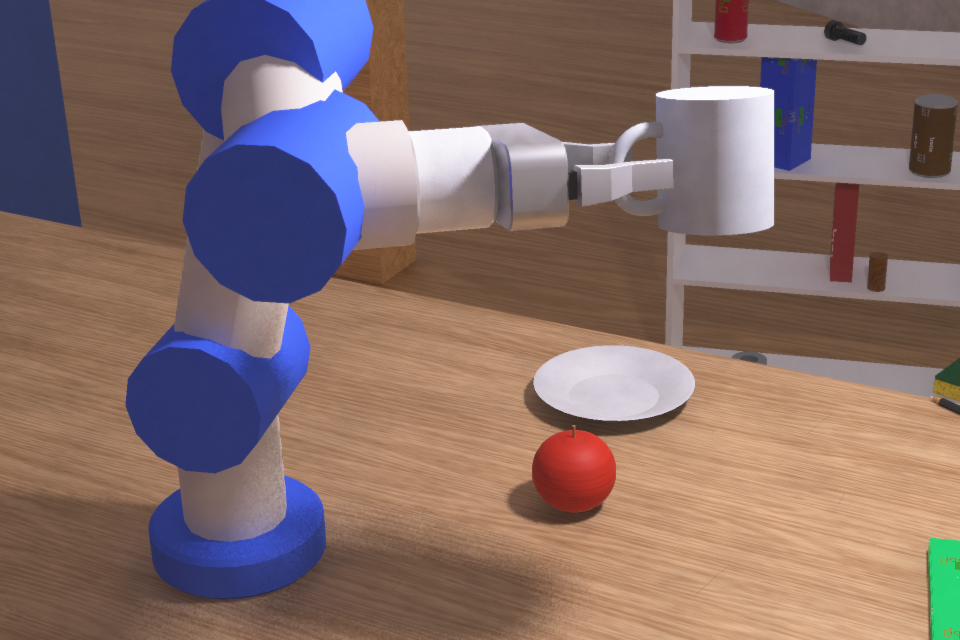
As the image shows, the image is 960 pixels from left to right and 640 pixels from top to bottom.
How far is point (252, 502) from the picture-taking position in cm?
120.3

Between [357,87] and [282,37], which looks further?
[357,87]

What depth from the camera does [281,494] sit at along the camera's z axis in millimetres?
1228

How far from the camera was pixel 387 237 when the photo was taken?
1.00 meters

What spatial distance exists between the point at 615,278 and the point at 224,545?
85.42 inches

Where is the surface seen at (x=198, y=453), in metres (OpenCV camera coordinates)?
(-0.201, 0.095, 1.162)

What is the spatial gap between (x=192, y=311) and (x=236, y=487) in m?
0.14

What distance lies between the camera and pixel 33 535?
4.236 ft

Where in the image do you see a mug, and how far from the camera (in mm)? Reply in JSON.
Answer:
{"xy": [710, 160], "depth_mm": 1021}

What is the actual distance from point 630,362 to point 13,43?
158.9 centimetres

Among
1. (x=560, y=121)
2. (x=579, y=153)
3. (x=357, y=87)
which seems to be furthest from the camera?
(x=560, y=121)

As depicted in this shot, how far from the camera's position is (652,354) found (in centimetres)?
150.7

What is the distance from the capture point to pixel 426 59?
15.562ft

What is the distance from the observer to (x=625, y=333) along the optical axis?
10.114ft

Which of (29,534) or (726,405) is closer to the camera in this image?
(29,534)

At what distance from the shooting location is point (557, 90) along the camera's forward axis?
4443 millimetres

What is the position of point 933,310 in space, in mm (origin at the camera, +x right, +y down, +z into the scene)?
(872, -18, 3134)

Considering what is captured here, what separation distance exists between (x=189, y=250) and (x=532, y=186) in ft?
0.92
